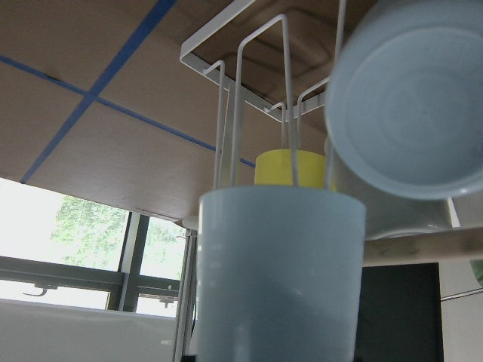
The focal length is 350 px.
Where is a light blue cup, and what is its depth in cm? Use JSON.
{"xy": [281, 250], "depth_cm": 10.0}
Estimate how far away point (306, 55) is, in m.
0.29
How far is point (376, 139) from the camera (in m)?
0.10
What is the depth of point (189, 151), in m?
0.47
